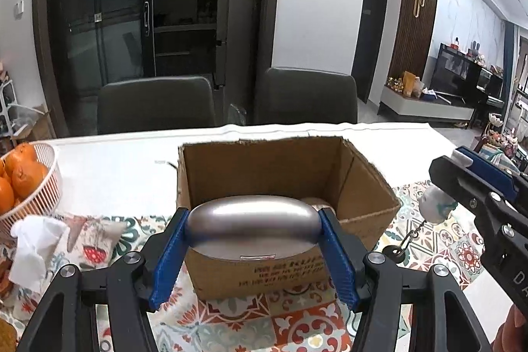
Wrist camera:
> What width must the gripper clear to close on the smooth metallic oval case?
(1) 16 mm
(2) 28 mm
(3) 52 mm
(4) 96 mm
2
